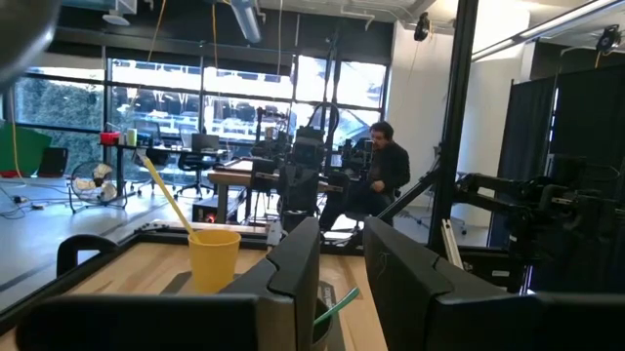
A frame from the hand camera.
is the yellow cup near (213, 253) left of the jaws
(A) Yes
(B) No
A
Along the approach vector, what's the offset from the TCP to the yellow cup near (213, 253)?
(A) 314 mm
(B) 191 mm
A
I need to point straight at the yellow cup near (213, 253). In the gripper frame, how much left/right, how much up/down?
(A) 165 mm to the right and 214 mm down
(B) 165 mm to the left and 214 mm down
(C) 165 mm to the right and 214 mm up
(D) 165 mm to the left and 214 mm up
B
